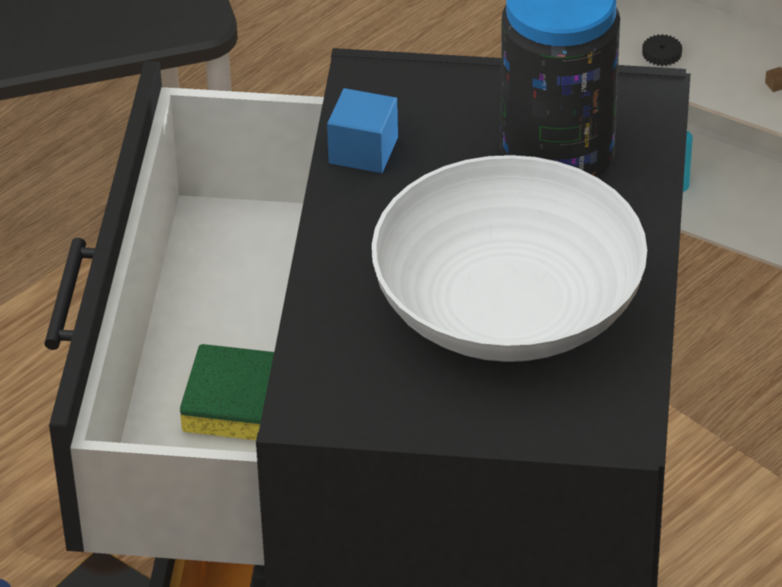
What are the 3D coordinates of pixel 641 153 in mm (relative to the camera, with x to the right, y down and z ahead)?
(179, -100, 2222)

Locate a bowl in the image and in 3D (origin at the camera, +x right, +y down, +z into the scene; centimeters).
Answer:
(508, 257), at (8.1, -2.5, 214.2)

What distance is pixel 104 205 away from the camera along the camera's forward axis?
4.099 meters

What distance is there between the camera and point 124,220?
2.217 metres

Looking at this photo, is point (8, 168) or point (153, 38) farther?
point (8, 168)

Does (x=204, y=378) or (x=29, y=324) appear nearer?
(x=204, y=378)

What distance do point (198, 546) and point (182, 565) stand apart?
427 mm

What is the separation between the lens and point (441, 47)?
4318mm

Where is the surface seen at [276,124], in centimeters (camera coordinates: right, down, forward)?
(-8.7, -12.7, 233.9)

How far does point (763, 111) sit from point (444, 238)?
1787mm

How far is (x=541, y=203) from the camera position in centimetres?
215.2

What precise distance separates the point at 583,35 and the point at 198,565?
73.3cm

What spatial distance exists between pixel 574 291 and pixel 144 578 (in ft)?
2.311

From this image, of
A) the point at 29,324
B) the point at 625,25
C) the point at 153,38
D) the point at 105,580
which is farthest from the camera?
the point at 625,25

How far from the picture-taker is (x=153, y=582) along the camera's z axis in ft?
8.232

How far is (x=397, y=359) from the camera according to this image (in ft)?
6.821

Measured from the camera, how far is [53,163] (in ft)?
13.650

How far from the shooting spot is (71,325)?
2917 mm
